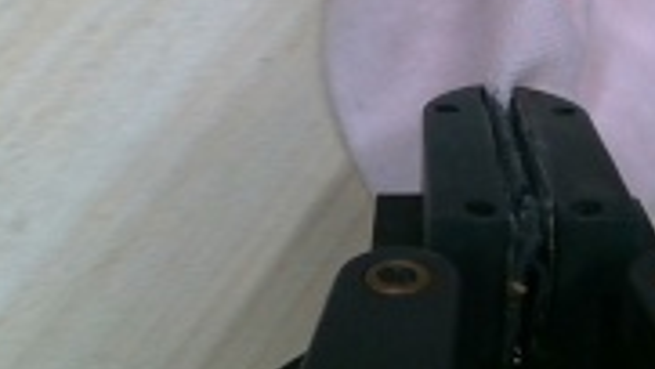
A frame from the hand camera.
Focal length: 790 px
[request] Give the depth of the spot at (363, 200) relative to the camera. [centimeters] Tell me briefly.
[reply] Maybe 11.4 cm.
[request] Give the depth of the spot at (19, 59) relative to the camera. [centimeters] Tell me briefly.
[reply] Maybe 12.3 cm.
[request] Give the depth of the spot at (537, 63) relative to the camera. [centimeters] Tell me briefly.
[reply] Maybe 9.9 cm.
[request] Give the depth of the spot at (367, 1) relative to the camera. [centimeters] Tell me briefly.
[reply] Maybe 10.5 cm.
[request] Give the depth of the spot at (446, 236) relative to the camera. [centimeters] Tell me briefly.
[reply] Maybe 7.6 cm.
